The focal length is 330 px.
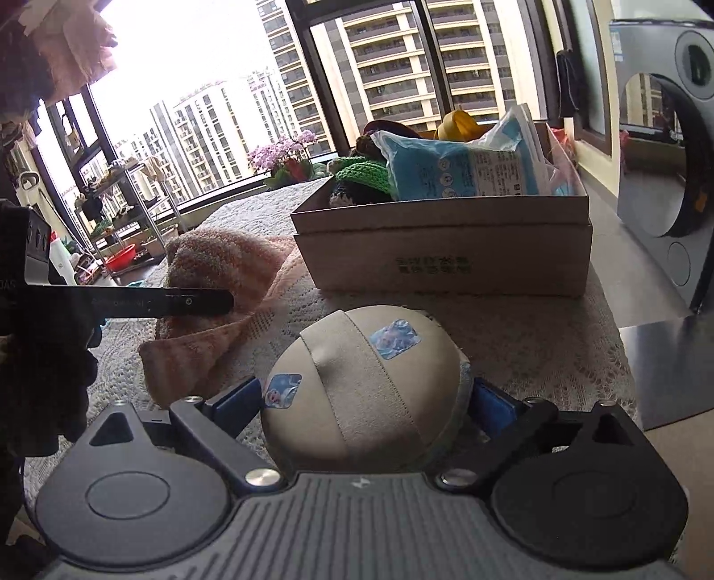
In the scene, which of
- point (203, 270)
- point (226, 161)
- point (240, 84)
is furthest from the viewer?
point (226, 161)

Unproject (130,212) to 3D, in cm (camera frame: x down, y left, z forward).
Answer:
(-65.8, 174.3, 200.6)

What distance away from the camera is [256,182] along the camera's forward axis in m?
2.060

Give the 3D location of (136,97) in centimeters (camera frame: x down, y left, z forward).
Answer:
(-157.5, 175.9, 178.1)

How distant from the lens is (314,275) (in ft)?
0.860

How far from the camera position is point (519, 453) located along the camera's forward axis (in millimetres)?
65

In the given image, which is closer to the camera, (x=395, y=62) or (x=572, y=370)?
(x=572, y=370)

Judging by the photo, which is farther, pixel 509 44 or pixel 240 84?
pixel 240 84

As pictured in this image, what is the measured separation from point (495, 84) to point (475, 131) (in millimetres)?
1813

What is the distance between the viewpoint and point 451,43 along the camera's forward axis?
55.65 inches

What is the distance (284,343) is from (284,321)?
0.079 feet

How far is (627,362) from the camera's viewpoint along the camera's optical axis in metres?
0.138

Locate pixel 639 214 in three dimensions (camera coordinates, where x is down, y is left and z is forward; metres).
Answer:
(-0.307, -0.991, 0.856)

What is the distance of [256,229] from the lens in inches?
16.45

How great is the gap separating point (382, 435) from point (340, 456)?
16 millimetres

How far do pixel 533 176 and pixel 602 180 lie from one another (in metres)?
1.520

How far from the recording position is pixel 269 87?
1754 millimetres

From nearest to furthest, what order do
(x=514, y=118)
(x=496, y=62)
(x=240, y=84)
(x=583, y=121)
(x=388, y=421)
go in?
(x=388, y=421), (x=514, y=118), (x=583, y=121), (x=496, y=62), (x=240, y=84)

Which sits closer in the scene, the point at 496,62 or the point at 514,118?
the point at 514,118

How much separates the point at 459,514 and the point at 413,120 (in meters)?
2.082

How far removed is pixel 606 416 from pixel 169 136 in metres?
2.798

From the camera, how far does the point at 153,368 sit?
0.188 metres

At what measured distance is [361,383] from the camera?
0.113 meters
